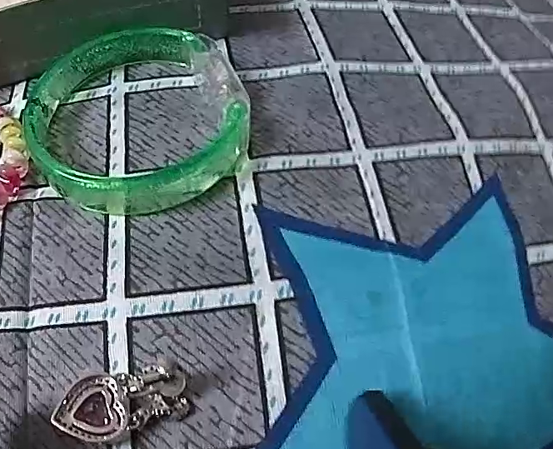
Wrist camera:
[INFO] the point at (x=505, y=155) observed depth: 17.4 cm
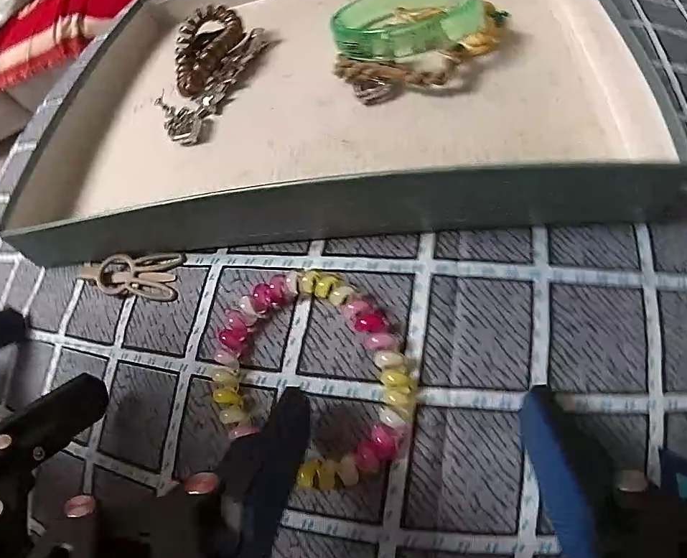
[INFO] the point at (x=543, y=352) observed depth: 12.3 cm
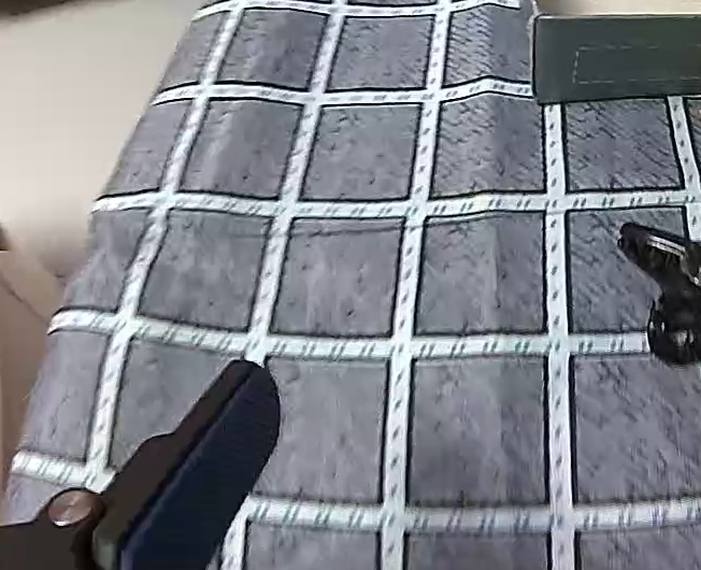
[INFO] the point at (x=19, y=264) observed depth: 56.2 cm
